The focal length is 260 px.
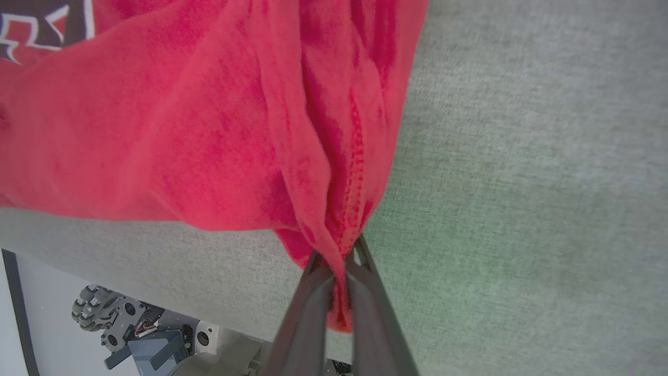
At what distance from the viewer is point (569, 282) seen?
9.9 centimetres

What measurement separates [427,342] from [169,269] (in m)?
0.149

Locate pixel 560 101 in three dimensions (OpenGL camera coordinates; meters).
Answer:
(0.078, 0.030, -0.086)

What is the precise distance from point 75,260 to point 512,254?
273 mm

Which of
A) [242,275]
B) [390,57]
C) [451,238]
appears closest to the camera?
[390,57]

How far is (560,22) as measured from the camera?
3.21 inches

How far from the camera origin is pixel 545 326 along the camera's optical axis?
10.5 cm

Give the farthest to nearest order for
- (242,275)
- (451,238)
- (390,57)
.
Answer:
(242,275) → (451,238) → (390,57)

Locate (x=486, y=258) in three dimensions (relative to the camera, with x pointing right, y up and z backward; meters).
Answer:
(0.062, -0.029, -0.105)

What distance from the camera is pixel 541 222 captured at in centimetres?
9.6

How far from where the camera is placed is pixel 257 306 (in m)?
0.144

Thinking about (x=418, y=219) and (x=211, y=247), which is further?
(x=211, y=247)

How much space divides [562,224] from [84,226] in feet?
0.856

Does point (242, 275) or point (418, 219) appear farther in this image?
point (242, 275)

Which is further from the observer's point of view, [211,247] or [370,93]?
[211,247]

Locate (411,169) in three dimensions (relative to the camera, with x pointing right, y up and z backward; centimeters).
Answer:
(3.1, 0.7, -10.2)

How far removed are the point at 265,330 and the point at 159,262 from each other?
7.6 cm

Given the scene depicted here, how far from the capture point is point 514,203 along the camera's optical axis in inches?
3.81

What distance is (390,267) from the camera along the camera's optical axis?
116 millimetres

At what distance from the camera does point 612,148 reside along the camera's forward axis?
86 millimetres

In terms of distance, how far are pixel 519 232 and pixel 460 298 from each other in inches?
1.48

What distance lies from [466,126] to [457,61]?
0.023 metres

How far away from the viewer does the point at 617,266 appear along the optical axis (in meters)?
0.093
